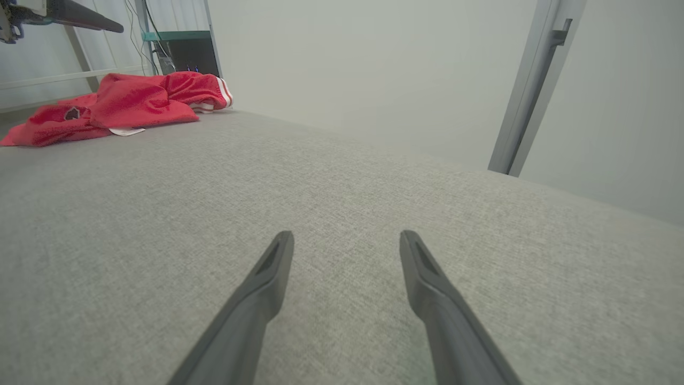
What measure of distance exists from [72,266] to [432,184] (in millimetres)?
230

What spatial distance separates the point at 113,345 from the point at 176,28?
3.218 meters

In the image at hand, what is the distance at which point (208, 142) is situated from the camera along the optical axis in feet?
0.940

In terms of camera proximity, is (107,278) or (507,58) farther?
(507,58)

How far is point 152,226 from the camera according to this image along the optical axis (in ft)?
0.511

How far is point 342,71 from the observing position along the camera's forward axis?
0.665 metres

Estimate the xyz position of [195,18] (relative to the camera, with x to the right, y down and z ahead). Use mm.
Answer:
(-1425, -1894, 2482)

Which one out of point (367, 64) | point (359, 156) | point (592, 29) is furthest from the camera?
point (367, 64)

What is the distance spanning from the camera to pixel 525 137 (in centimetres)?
47.5

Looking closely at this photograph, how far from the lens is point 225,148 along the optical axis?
0.878 ft

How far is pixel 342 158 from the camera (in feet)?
0.831

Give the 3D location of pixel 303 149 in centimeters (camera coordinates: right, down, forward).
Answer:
(-4.0, -6.7, 27.3)

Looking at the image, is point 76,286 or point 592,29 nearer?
point 76,286

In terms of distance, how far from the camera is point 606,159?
1.336 ft

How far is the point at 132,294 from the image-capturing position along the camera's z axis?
0.378 feet

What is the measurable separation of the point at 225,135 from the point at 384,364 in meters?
0.305

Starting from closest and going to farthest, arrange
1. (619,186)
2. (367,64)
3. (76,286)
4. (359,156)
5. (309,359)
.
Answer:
1. (309,359)
2. (76,286)
3. (359,156)
4. (619,186)
5. (367,64)

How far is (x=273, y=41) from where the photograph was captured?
2.520 ft

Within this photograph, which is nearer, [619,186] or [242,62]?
[619,186]

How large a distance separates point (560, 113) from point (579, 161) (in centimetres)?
8.7

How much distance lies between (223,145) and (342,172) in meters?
0.142

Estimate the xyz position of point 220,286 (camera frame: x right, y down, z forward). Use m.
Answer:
(-0.055, 0.033, 0.118)

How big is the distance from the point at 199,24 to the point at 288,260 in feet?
10.893
